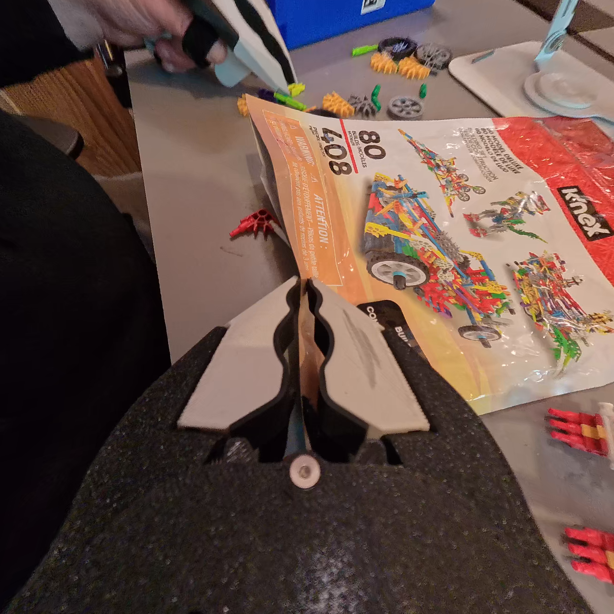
### Of the two, the point at <475, 64> and the point at <494, 204>, which one is farther back?
point at <475, 64>

### Check whether the distance from the camera to the point at <612, 515> is below 300 millimetres. Yes or no?
yes

### I need to know: is the point at <187, 316> nearer the camera than the point at <542, 33> is? Yes or no?
yes

### Distance of the point at <62, 82> from the lens? [millimeters] Number only.
534

### Checking: how far is the point at <516, 128> from my camera right now? [millimeters] Number only.
259

### How far is the point at <516, 128> to the point at <612, 515>? [millimeters] Number only.
318

